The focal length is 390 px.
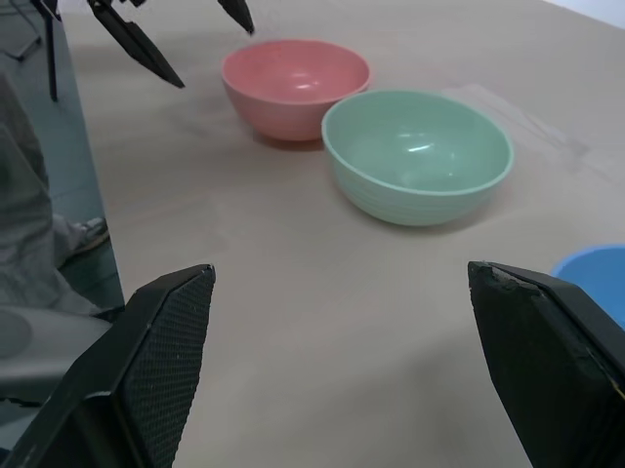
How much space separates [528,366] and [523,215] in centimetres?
26.3

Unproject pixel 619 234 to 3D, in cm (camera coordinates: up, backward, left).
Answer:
(-0.2, -29.1, -23.8)

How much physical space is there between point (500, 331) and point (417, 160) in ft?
0.845

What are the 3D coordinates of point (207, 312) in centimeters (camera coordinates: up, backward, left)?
(-2.0, -9.5, 2.5)

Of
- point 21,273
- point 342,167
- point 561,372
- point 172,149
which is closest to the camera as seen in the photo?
point 561,372

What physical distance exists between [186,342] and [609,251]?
0.726ft

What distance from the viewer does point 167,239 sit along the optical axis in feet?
0.895

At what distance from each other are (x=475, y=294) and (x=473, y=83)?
446 mm

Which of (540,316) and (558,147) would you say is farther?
(558,147)

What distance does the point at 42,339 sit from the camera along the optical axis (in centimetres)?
38.5

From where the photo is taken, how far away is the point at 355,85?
0.374m

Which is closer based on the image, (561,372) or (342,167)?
(561,372)

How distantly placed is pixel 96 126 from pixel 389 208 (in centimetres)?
29.1

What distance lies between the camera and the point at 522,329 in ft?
0.242

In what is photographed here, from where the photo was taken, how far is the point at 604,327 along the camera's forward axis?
0.064m

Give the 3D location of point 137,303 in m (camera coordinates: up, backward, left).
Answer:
(-0.014, -0.073, 0.032)

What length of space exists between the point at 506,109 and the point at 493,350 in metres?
0.414

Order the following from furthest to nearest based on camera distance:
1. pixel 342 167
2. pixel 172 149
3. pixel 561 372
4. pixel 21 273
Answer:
pixel 21 273 > pixel 172 149 > pixel 342 167 > pixel 561 372

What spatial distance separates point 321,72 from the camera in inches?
15.65

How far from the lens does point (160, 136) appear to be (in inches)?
13.99

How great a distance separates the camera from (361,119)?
12.39 inches

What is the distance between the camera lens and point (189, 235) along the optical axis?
276 mm

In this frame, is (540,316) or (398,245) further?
(398,245)
